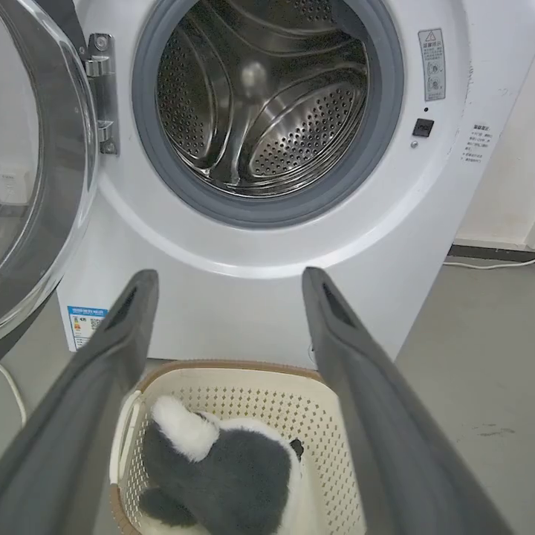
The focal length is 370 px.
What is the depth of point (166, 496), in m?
0.463
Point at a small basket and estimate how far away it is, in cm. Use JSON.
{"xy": [270, 392], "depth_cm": 54.3}
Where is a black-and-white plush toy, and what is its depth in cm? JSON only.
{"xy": [221, 463], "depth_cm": 43.5}
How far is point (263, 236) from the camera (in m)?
0.549
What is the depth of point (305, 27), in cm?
70.7
